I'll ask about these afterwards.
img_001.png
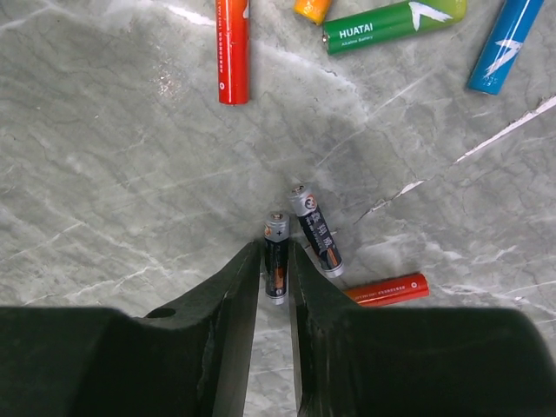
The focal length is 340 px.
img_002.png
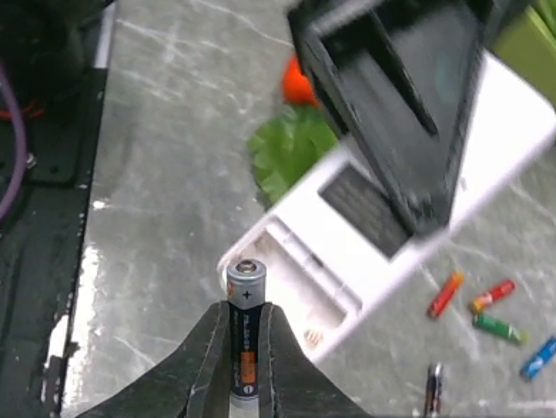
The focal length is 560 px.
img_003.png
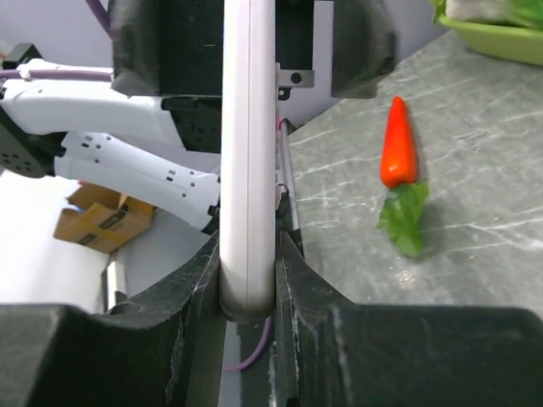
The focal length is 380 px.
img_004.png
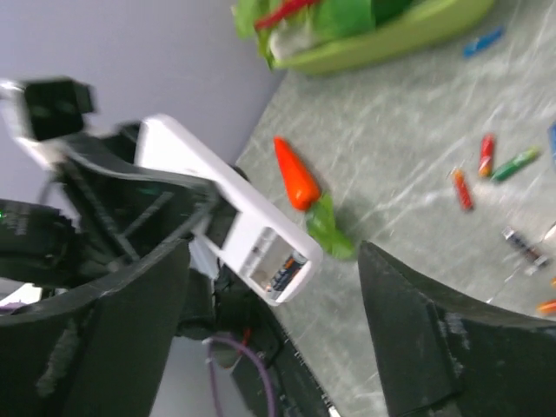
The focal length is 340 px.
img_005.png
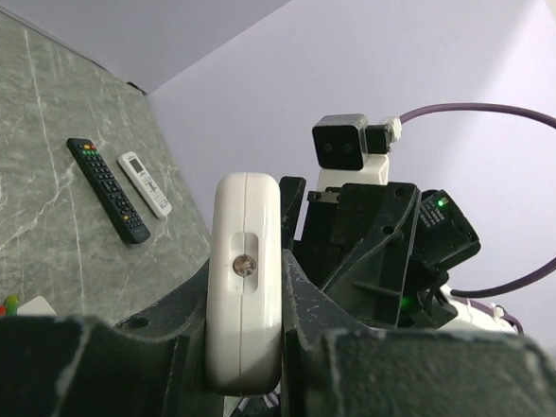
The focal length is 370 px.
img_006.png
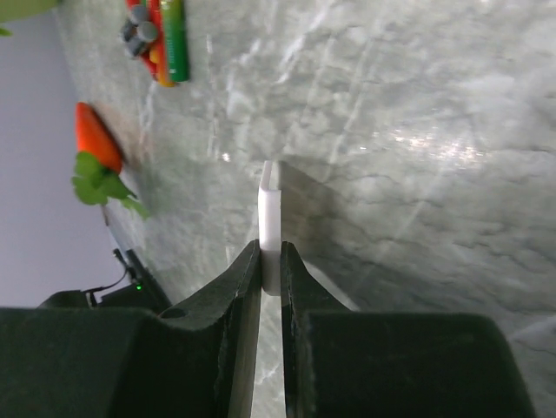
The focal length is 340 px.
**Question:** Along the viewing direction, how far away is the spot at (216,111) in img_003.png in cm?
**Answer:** The camera sees the spot at (216,111) in img_003.png at a depth of 30.5 centimeters.

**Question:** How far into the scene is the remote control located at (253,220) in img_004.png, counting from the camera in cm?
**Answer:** The remote control located at (253,220) in img_004.png sits 18.8 centimeters from the camera.

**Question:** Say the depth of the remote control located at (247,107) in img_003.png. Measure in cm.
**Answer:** The remote control located at (247,107) in img_003.png has a depth from the camera of 11.6 centimeters.

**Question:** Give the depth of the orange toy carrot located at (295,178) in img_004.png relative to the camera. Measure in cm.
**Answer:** The orange toy carrot located at (295,178) in img_004.png appears at a camera distance of 50.3 centimeters.

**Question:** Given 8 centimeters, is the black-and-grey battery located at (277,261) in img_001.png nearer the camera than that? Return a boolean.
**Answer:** false

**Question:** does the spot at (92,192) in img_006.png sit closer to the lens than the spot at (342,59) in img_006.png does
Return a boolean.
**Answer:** false

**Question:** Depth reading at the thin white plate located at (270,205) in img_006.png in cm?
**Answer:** The thin white plate located at (270,205) in img_006.png appears at a camera distance of 12.6 centimeters.

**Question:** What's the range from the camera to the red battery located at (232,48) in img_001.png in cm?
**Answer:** The camera is separated from the red battery located at (232,48) in img_001.png by 10.8 centimeters.

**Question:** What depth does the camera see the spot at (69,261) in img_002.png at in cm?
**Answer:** Along the camera's viewing axis, the spot at (69,261) in img_002.png is 41.4 centimeters out.

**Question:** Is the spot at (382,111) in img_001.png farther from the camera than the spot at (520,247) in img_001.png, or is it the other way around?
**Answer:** Between the spot at (382,111) in img_001.png and the spot at (520,247) in img_001.png, the greater distance from the camera belongs to the spot at (520,247) in img_001.png.

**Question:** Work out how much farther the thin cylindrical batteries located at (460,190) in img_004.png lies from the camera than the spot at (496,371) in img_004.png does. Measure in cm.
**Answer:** The additional distance from the camera to the thin cylindrical batteries located at (460,190) in img_004.png, beyond the spot at (496,371) in img_004.png, is 30.3 centimeters.

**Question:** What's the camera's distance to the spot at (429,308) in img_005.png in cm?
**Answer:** The range from the camera to the spot at (429,308) in img_005.png is 36.3 centimeters.

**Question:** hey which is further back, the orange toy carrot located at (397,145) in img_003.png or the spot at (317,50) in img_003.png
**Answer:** Ranking the orange toy carrot located at (397,145) in img_003.png and the spot at (317,50) in img_003.png by depth, the farther comes out as the spot at (317,50) in img_003.png.

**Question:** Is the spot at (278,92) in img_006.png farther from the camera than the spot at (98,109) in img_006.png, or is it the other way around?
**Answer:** Given the spot at (278,92) in img_006.png and the spot at (98,109) in img_006.png, the farther one from the lens is the spot at (98,109) in img_006.png.

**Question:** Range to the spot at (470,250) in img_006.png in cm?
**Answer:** As far as I can tell, the spot at (470,250) in img_006.png is 9.0 centimeters from the camera.

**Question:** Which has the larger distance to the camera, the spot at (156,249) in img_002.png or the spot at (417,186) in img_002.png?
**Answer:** From the camera's viewpoint, the farther of the spot at (156,249) in img_002.png and the spot at (417,186) in img_002.png is the spot at (156,249) in img_002.png.

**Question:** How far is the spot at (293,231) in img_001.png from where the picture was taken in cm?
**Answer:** The camera is separated from the spot at (293,231) in img_001.png by 14.7 centimeters.

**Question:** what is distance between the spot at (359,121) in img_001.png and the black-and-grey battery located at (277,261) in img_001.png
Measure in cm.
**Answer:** The estimated distance from the black-and-grey battery located at (277,261) in img_001.png to the spot at (359,121) in img_001.png is 6.6 centimeters.

